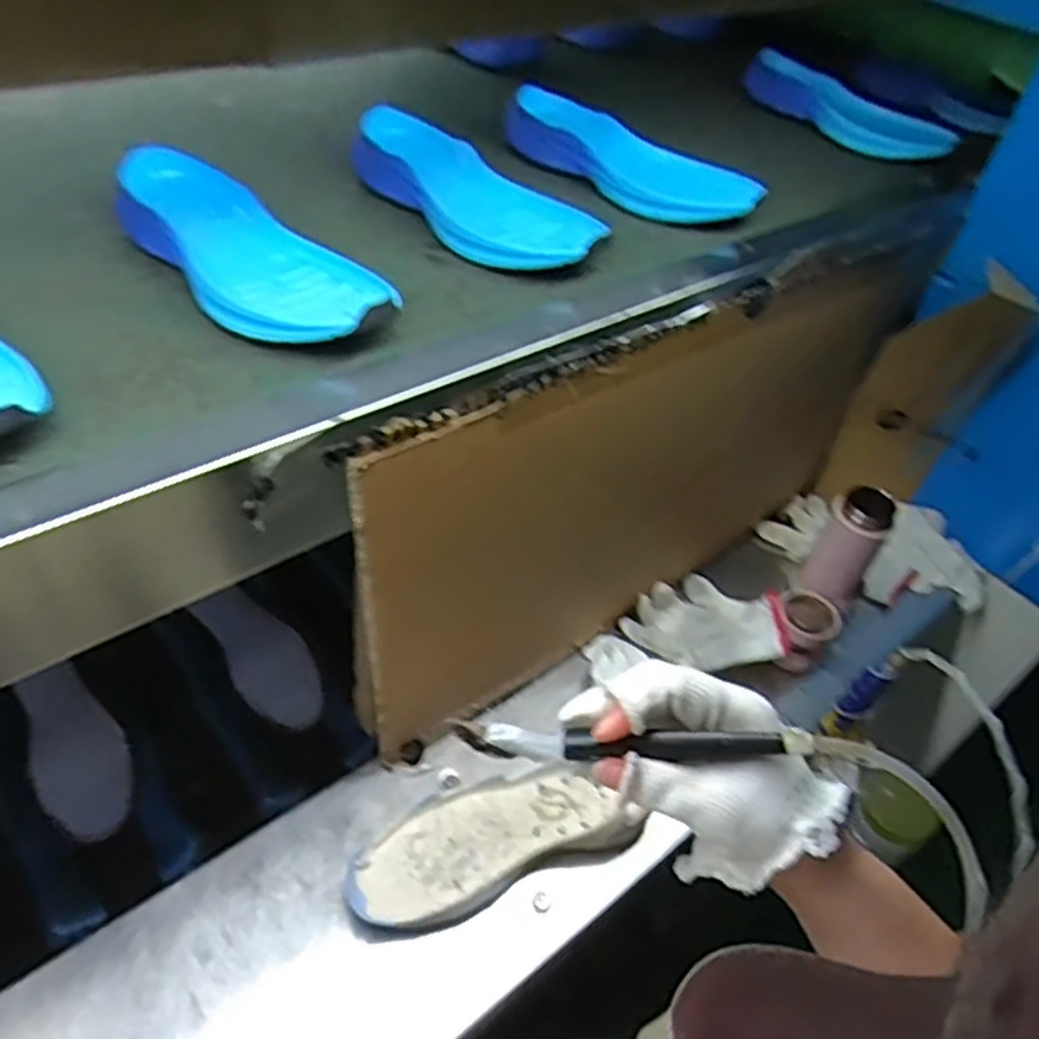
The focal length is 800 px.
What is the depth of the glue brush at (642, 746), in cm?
37.5
